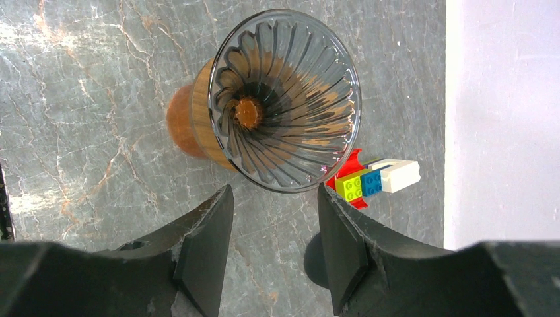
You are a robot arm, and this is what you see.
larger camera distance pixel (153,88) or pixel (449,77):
pixel (449,77)
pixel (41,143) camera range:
27 cm
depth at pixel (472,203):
60 cm
